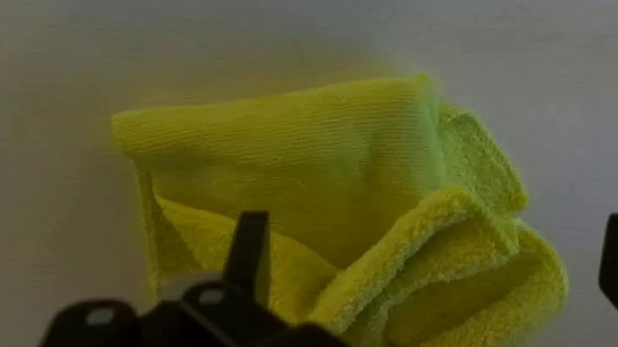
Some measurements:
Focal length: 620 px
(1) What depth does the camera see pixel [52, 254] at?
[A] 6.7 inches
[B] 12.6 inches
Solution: [B] 12.6 inches
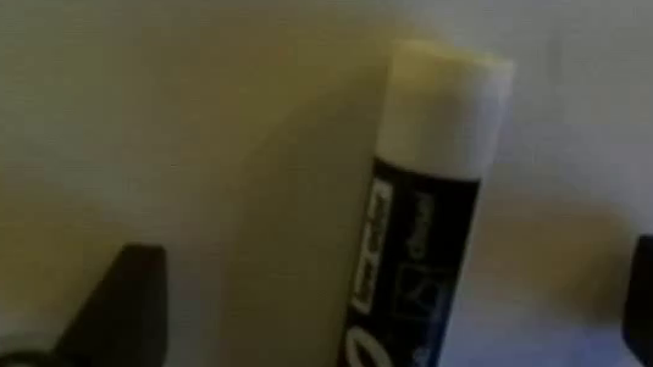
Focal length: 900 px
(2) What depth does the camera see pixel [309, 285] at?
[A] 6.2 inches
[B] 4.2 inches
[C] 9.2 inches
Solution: [A] 6.2 inches
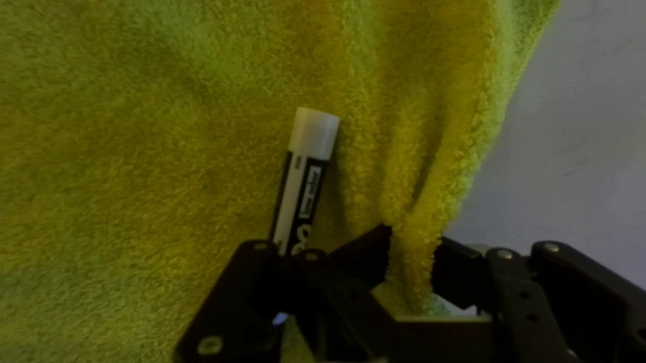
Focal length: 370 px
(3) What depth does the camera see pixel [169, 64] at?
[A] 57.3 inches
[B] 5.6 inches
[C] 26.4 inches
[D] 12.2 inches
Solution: [B] 5.6 inches
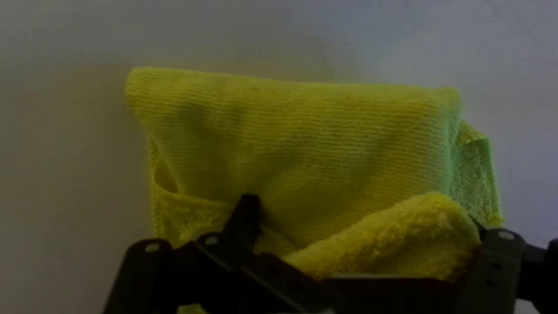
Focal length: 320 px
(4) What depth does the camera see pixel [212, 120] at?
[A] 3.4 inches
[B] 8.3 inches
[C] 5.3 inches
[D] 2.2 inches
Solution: [C] 5.3 inches
